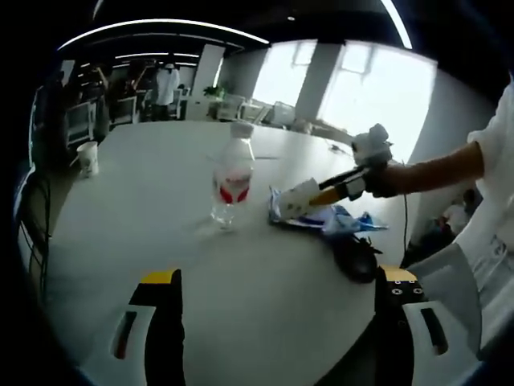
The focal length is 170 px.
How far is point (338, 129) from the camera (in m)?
2.510
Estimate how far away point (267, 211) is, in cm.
36.4
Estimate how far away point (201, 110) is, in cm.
271.3
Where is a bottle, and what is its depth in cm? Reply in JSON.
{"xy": [234, 162], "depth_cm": 21.9}
